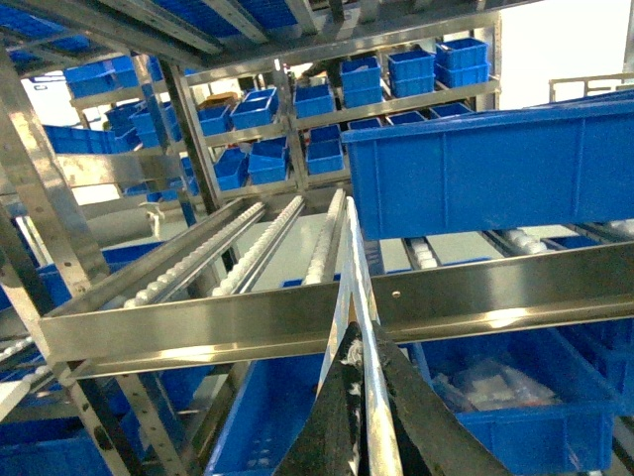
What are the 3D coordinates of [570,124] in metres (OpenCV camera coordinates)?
(0.347, -0.173, 0.563)

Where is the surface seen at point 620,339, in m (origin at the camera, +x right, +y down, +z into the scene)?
(0.618, 0.197, 0.830)

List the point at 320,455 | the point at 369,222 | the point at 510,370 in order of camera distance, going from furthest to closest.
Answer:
the point at 510,370 → the point at 369,222 → the point at 320,455

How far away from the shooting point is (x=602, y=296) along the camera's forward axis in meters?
0.511

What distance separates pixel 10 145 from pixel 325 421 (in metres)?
0.719

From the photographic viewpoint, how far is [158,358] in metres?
0.588

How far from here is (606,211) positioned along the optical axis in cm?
60.3

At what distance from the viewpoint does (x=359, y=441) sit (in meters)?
0.065

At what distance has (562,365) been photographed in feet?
3.047

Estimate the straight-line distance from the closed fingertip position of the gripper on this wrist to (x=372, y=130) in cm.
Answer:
52.7

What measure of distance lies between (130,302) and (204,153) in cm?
68.2

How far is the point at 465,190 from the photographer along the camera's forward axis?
2.000 feet

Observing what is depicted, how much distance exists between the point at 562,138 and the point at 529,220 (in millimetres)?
127

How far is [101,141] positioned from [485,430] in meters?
1.218

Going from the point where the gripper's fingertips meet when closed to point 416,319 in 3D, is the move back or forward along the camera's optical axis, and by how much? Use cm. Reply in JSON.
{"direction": "forward", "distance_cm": 43.1}

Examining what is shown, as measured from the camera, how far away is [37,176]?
1.995 feet

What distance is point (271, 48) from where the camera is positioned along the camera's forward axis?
3.916ft

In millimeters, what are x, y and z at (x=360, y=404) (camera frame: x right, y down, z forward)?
(6, 28, 72)

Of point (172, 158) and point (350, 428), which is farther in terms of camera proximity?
point (172, 158)

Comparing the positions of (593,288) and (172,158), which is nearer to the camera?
(593,288)

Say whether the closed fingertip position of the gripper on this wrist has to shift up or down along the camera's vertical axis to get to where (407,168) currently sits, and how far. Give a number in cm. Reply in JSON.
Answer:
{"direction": "up", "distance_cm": 14.1}

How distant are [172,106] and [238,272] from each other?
67.4 cm

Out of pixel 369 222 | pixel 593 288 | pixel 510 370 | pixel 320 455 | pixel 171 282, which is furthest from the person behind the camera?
pixel 510 370

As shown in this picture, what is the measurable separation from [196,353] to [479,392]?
29.62 inches

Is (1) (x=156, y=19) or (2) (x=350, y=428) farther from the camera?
(1) (x=156, y=19)

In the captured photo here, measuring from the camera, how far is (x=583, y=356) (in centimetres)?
91.5

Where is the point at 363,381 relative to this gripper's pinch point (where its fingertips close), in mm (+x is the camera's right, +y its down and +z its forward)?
(-1, 6, -17)
